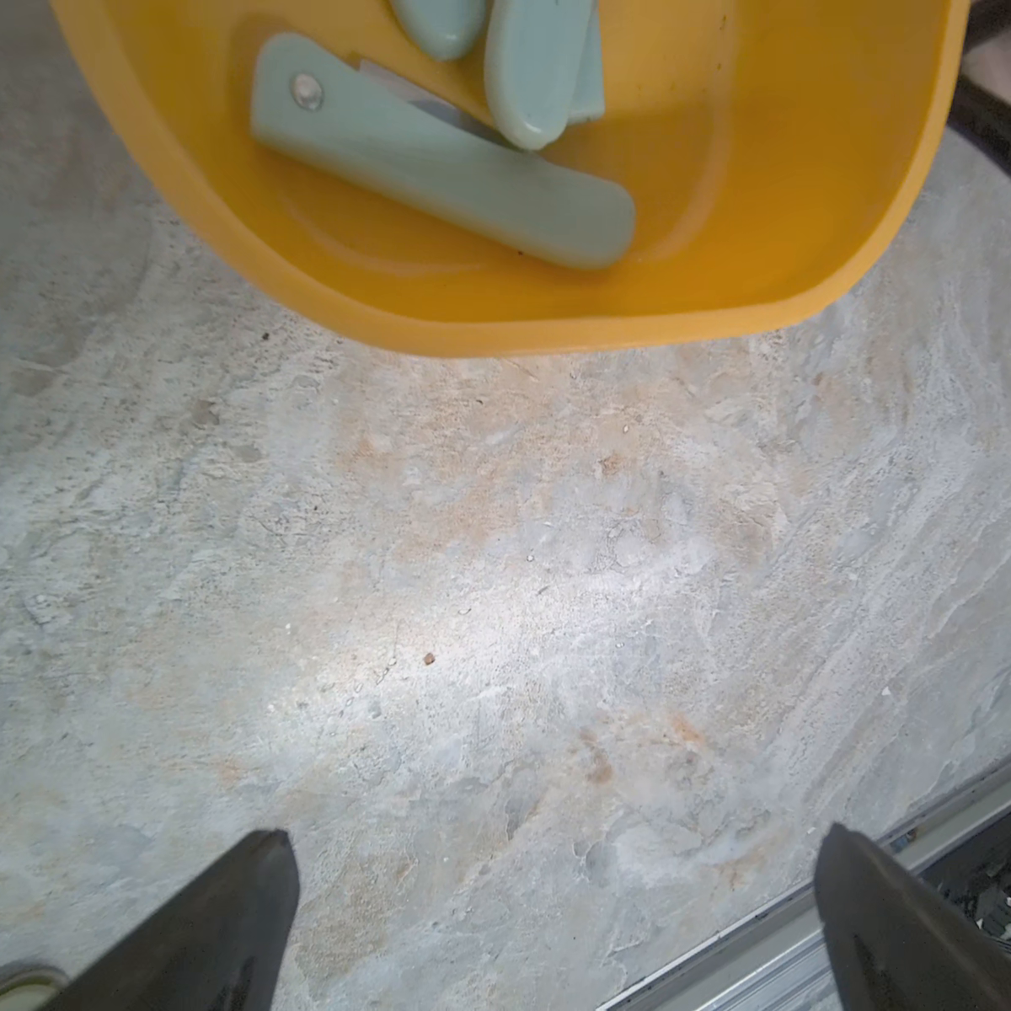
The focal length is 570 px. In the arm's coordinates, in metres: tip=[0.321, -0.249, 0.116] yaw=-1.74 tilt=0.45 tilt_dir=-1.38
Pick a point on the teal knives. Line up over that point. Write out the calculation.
Teal knives: pixel (438, 167)
Spot straight below the gripper: (433, 601)
Error right in the picture ~ 0.007 m
Error up in the picture ~ 0.114 m
Picture right, in the arm's axes = (cos(yaw), sin(yaw)) = (cos(-1.74), sin(-1.74)) = (-0.168, -0.986)
Picture up, in the arm's axes = (-sin(yaw), cos(yaw)) = (0.986, -0.168)
Move = error right * picture right + error up * picture up = 0.007 * (-0.168, -0.986) + 0.114 * (0.986, -0.168) = (0.111, -0.026) m
New position = tip + move = (0.321, -0.249) + (0.111, -0.026) = (0.432, -0.275) m
Distance to move = sqrt(0.111**2 + (-0.026)**2) = 0.114 m
Lined up before moving (within 0.02 m)? 0.114 >= 0.02, so no
